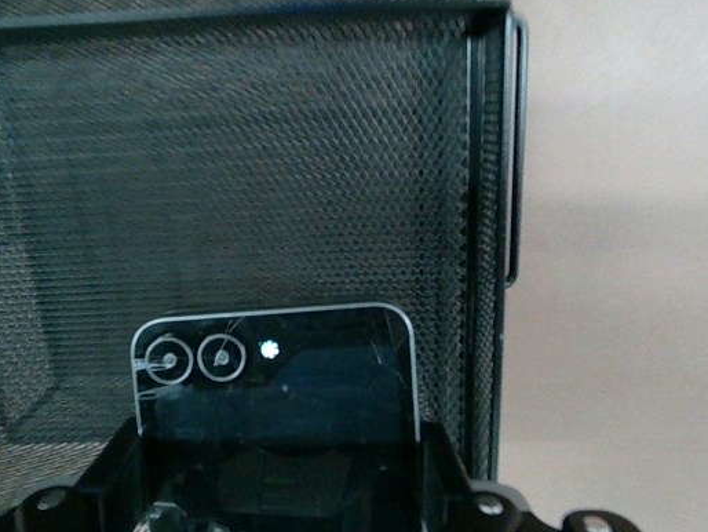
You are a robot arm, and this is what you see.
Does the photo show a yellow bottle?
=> no
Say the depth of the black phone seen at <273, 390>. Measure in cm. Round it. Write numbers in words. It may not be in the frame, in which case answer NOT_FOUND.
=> fourteen centimetres
